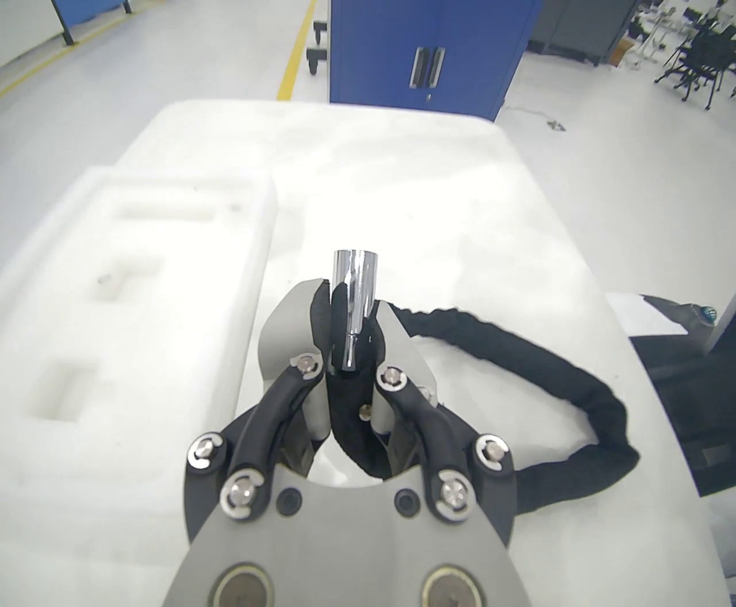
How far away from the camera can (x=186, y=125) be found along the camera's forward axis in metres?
0.419

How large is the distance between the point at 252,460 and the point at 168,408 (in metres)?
0.137

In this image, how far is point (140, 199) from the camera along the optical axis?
0.903 feet

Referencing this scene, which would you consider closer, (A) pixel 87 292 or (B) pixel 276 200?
(A) pixel 87 292

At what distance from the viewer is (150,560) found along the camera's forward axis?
145mm

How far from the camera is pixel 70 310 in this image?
20.2cm

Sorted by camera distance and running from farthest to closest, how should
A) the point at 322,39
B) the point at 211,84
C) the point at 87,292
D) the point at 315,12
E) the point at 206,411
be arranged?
1. the point at 315,12
2. the point at 322,39
3. the point at 211,84
4. the point at 87,292
5. the point at 206,411

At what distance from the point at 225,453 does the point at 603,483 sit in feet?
0.797

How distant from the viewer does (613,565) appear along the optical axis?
15.5 centimetres

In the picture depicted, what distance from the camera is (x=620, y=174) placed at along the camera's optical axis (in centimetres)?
171.7

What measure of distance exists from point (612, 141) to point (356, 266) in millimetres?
3044

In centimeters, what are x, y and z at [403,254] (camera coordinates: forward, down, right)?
(29.7, -5.8, 5.5)

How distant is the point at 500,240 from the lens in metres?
0.321

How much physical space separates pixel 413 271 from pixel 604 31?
17.036 ft

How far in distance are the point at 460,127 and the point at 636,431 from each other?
1.658 feet

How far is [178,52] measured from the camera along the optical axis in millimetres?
2239

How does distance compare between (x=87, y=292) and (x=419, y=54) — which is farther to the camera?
(x=419, y=54)

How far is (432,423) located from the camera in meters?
0.075

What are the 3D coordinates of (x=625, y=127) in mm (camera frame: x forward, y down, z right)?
(2149, -1562, 2365)

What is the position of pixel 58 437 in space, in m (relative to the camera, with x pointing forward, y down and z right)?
(0.153, 0.079, -0.180)

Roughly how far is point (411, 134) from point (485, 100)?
0.762 m

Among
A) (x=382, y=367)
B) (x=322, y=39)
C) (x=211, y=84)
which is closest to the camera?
(x=382, y=367)

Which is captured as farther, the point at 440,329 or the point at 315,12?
the point at 315,12
